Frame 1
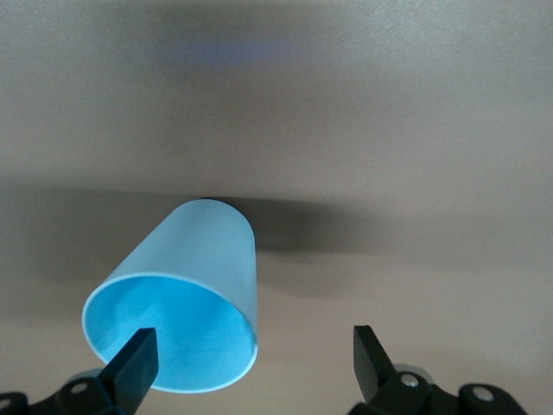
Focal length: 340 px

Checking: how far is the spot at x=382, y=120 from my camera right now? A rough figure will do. 17 cm
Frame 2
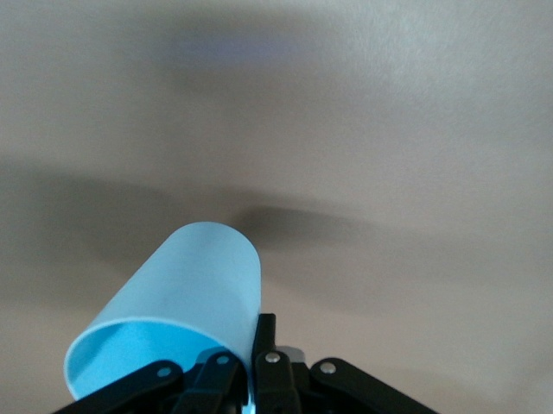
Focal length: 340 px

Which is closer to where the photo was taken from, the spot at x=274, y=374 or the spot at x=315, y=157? the spot at x=274, y=374
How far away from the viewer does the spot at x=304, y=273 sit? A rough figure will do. 24 cm
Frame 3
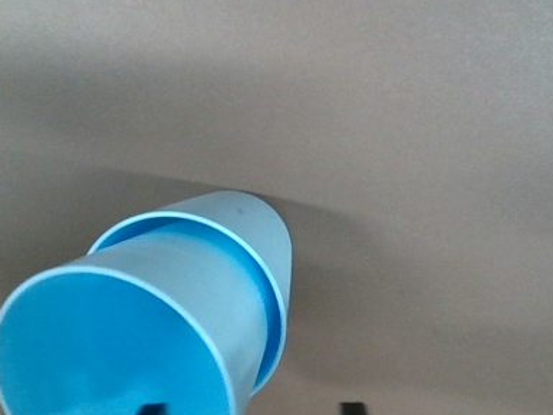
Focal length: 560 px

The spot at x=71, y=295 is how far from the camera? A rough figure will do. 18 cm
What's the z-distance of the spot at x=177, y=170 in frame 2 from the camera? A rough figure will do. 21 cm
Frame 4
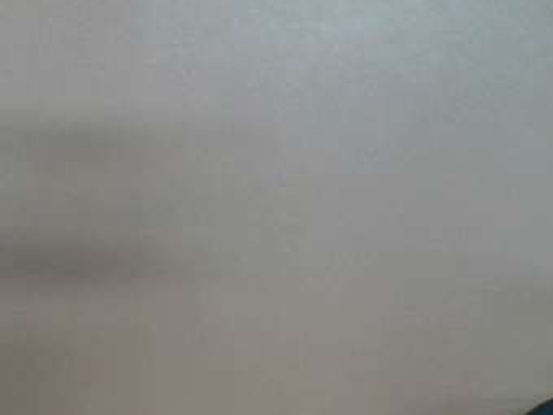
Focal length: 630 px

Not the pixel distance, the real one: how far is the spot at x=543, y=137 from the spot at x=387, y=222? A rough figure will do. 13 cm
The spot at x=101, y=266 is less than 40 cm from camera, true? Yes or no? no
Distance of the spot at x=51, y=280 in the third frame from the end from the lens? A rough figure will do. 26 cm
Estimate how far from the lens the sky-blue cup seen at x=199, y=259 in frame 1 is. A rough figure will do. 14 cm
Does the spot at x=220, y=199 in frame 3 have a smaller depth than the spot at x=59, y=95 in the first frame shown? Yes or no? no
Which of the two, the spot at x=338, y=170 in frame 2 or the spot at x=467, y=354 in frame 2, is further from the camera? the spot at x=467, y=354 in frame 2
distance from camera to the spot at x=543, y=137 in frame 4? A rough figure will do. 53 cm
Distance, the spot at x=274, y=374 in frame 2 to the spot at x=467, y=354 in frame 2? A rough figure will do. 23 cm
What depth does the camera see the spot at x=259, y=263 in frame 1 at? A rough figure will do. 22 cm
